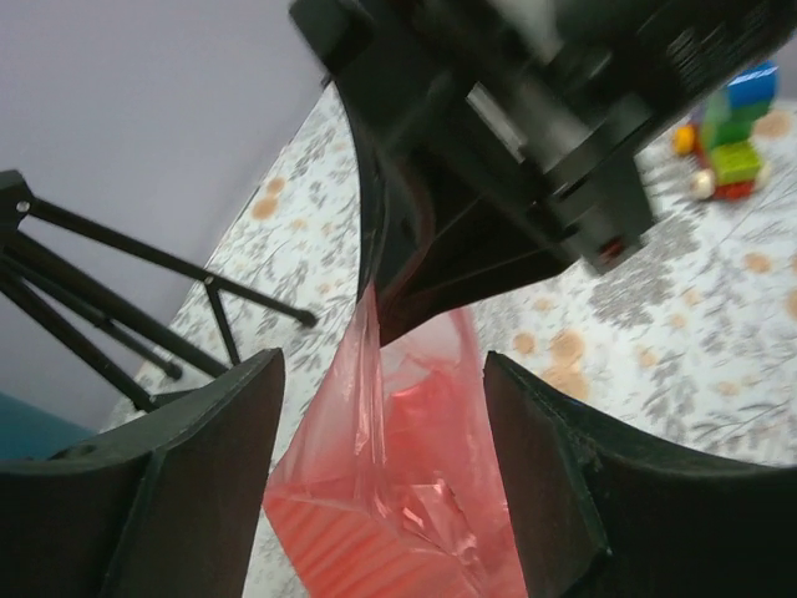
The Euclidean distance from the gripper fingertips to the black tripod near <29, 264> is 278 mm.
